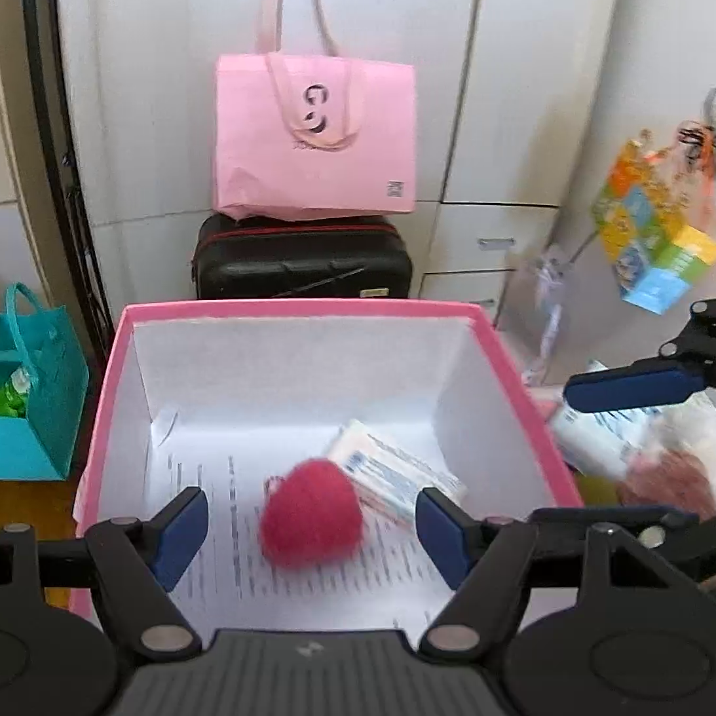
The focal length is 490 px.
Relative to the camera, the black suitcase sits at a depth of 28.7 inches.
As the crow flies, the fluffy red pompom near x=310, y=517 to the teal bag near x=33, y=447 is 25.8 inches.
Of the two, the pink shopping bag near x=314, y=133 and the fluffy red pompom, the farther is the pink shopping bag.
